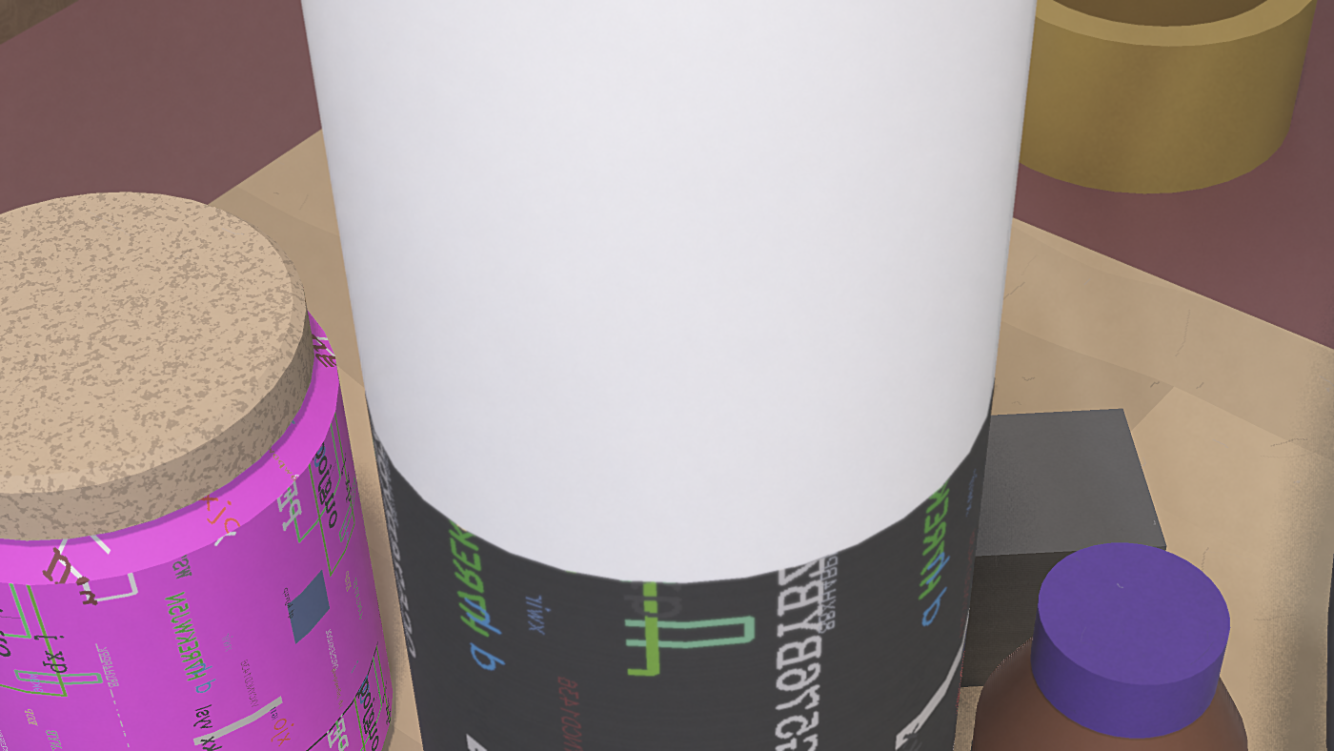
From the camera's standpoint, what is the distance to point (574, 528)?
0.829 ft

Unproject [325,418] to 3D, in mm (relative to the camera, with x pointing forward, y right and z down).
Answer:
(368, -61, 8)

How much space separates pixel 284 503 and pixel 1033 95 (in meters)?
0.285

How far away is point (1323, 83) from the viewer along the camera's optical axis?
23.96 inches

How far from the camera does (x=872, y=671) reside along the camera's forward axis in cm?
28.1

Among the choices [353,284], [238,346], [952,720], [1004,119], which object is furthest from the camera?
[238,346]

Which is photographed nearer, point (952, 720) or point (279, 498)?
point (952, 720)

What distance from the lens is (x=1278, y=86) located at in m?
0.562

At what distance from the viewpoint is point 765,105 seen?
0.690 ft

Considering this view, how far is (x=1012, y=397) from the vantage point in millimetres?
509

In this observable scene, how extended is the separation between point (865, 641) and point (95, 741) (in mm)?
162

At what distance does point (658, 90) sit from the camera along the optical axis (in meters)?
0.207

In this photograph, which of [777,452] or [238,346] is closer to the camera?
[777,452]

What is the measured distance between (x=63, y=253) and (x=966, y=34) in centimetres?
21.1

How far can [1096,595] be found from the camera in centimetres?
32.9

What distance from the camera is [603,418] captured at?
0.239 meters

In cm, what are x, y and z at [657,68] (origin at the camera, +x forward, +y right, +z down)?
(20.6, -0.1, -3.1)

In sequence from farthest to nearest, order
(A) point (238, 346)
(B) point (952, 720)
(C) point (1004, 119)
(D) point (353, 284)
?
(A) point (238, 346) → (B) point (952, 720) → (D) point (353, 284) → (C) point (1004, 119)

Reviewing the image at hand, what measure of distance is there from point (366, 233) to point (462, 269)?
18 millimetres

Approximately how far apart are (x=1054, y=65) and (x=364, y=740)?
26.8 cm

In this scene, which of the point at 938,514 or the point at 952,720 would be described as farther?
the point at 952,720

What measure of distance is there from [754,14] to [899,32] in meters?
0.017

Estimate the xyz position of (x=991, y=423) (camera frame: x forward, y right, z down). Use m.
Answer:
(0.442, 0.070, 0.010)
